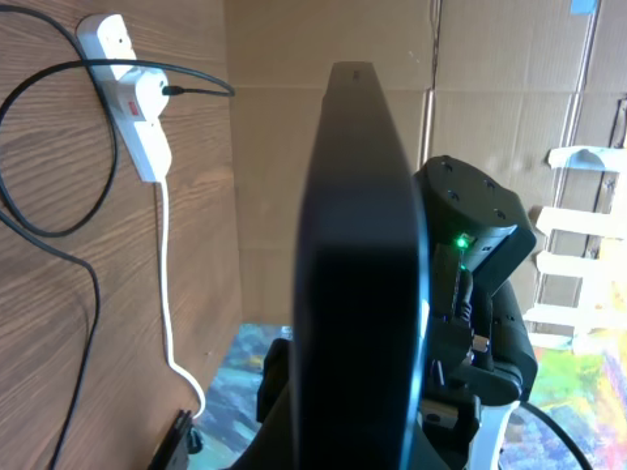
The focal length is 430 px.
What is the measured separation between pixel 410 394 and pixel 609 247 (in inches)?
43.76

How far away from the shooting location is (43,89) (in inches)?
15.50

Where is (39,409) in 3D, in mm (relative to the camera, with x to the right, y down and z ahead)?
(-256, 163, 400)

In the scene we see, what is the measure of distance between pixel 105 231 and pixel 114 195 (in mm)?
47

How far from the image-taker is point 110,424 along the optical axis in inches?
20.30

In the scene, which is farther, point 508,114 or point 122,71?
point 508,114

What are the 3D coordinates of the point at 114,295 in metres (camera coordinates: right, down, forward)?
(-0.241, 0.074, 0.518)

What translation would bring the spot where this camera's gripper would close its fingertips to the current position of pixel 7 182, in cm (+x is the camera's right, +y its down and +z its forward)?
(-25.6, -7.8, 26.1)

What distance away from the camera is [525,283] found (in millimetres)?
999

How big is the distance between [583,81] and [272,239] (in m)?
0.746

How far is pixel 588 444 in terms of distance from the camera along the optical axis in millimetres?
1131

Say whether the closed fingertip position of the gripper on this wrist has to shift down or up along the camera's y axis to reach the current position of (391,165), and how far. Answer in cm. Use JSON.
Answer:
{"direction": "up", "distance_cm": 4.4}

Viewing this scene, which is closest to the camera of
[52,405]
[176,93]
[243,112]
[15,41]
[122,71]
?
[15,41]

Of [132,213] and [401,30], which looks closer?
[132,213]

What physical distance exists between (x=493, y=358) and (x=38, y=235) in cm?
39.5

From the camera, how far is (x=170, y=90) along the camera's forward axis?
50.9 cm

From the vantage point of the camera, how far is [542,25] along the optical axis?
81.4cm

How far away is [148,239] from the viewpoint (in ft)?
1.948

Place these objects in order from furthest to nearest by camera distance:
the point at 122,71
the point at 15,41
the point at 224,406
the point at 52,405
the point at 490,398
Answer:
the point at 224,406, the point at 122,71, the point at 52,405, the point at 15,41, the point at 490,398

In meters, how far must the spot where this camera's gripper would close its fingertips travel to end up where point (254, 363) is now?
1.117

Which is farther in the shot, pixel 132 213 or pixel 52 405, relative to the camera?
pixel 132 213

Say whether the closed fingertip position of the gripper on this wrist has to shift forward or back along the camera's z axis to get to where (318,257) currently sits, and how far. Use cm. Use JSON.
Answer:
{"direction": "back", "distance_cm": 4.5}

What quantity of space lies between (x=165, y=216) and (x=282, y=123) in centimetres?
40.2

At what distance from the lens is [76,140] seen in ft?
1.443

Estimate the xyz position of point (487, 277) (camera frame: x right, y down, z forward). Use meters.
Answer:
(0.097, 0.024, 0.233)

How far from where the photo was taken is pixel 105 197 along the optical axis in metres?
0.489

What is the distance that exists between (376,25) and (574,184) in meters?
0.544
